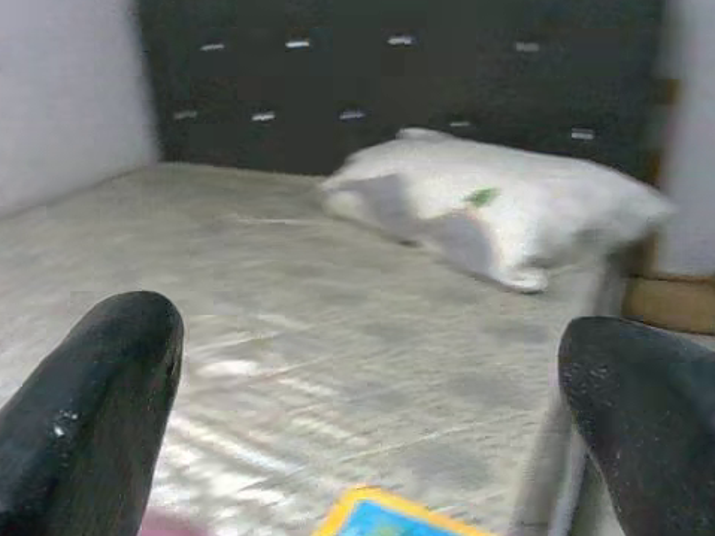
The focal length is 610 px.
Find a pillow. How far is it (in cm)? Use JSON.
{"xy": [509, 215], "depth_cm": 98.1}
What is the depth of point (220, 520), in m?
0.567
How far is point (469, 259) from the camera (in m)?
1.014
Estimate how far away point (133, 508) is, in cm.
8.3
